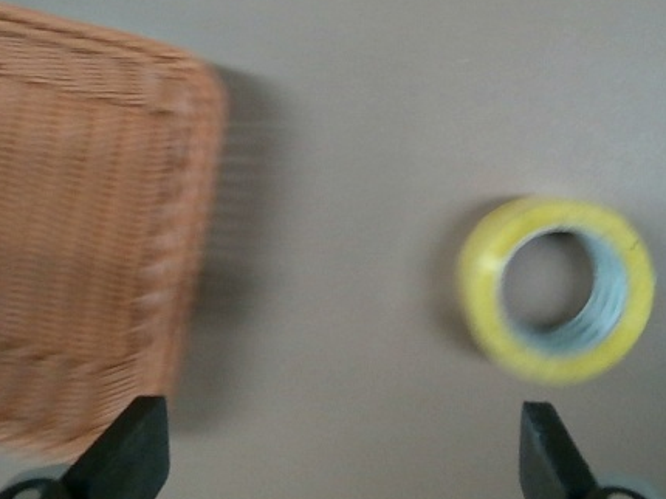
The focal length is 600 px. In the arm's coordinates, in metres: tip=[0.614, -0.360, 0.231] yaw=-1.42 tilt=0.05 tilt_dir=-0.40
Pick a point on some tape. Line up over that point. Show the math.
Tape: pixel (569, 354)
Where the gripper would land: (359, 285)
Gap right in the picture ~ 0.125 m
Gap up in the picture ~ -0.037 m
Picture right, in the arm's axes = (cos(yaw), sin(yaw)) = (cos(-1.42), sin(-1.42)) = (0.150, -0.989)
Picture up, in the arm's axes = (-sin(yaw), cos(yaw)) = (0.989, 0.150)
Move = gap right * picture right + gap up * picture up = 0.125 * (0.150, -0.989) + (-0.037) * (0.989, 0.150) = (-0.018, -0.129) m
New position = tip + move = (0.614, -0.360) + (-0.018, -0.129) = (0.596, -0.489) m
Length of the move = sqrt((-0.018)**2 + (-0.129)**2) = 0.130 m
Lined up already (within 0.02 m)? 0.130 >= 0.02, so no
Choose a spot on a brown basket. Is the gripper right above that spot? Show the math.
Brown basket: pixel (53, 144)
Where the gripper would land: (359, 285)
Gap right in the picture ~ -0.192 m
Gap up in the picture ~ 0.096 m
Picture right, in the arm's axes = (cos(yaw), sin(yaw)) = (cos(-1.42), sin(-1.42)) = (0.150, -0.989)
Picture up, in the arm's axes = (-sin(yaw), cos(yaw)) = (0.989, 0.150)
Move = gap right * picture right + gap up * picture up = -0.192 * (0.150, -0.989) + 0.096 * (0.989, 0.150) = (0.066, 0.204) m
New position = tip + move = (0.614, -0.360) + (0.066, 0.204) = (0.680, -0.156) m
Length of the move = sqrt(0.066**2 + 0.204**2) = 0.214 m
Lined up (within 0.02 m)? 0.214 >= 0.02, so no
